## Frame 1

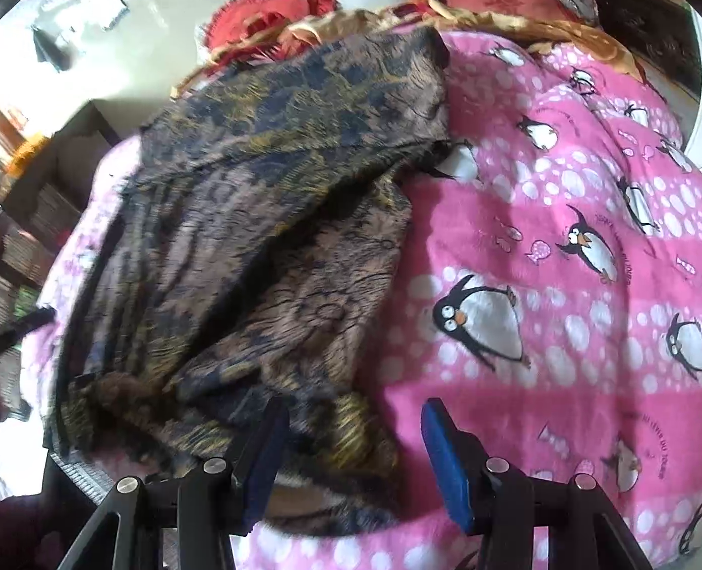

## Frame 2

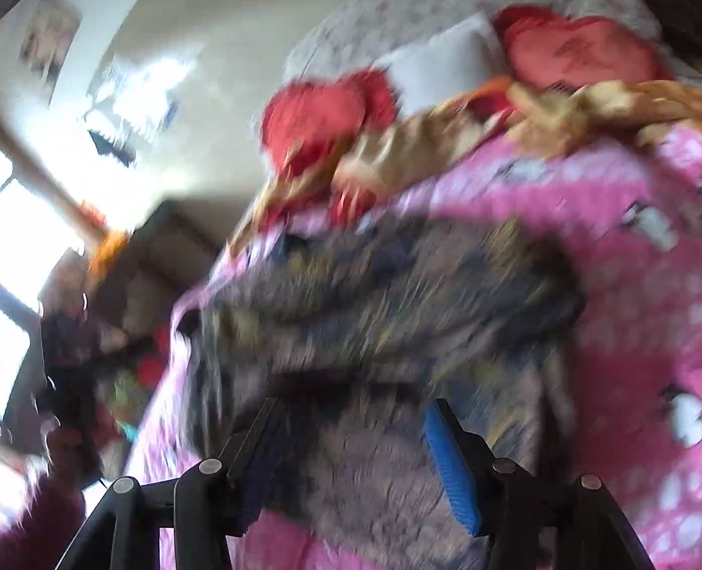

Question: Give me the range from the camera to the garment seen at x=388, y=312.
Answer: About 23.3 centimeters

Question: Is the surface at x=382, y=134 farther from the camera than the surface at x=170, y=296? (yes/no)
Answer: No

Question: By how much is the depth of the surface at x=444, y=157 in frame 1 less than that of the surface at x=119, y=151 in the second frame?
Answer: 112.0 centimeters

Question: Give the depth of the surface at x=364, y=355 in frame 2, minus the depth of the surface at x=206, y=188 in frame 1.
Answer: -5.7 centimeters

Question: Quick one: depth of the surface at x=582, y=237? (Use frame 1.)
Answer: About 17.1 centimeters

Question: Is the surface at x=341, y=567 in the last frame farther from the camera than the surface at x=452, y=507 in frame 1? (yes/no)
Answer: Yes

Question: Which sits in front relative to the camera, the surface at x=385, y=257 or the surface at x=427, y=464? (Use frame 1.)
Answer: The surface at x=427, y=464

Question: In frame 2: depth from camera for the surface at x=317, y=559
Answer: About 16.4 centimeters

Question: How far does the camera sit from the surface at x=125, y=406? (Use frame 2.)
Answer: About 158.3 centimeters

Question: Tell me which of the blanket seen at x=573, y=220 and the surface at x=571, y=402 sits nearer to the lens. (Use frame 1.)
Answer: The surface at x=571, y=402

